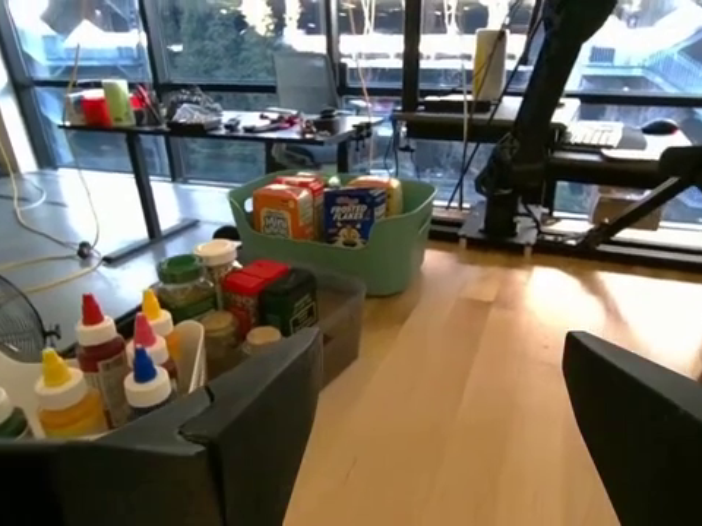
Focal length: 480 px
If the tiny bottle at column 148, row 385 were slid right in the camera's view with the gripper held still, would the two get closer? Yes
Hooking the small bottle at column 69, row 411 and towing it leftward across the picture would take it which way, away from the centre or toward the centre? Away from the centre
